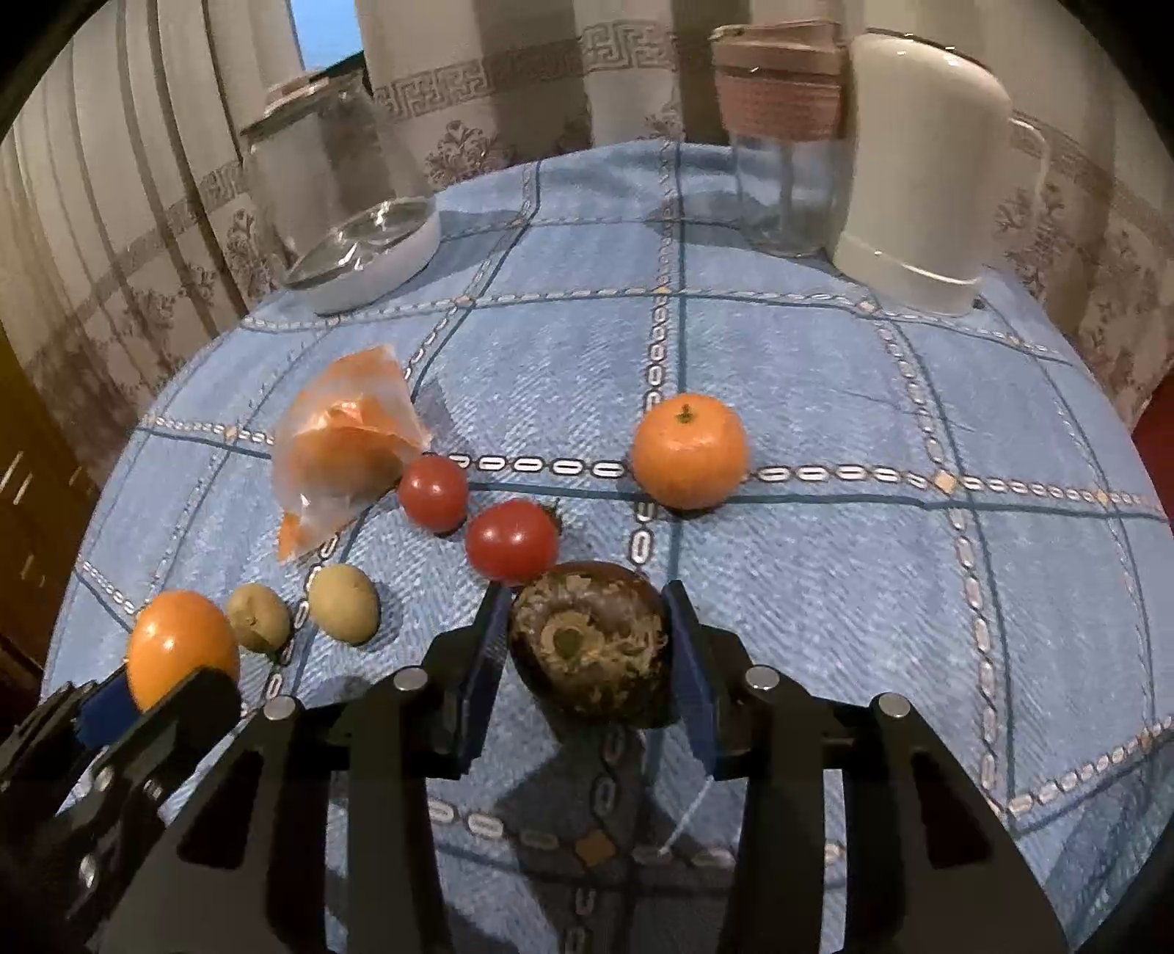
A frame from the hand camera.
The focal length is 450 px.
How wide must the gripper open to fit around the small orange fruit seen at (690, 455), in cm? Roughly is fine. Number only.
4
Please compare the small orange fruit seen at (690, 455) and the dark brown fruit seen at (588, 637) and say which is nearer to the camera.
dark brown fruit
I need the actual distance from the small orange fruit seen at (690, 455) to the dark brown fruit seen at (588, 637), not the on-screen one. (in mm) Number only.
66
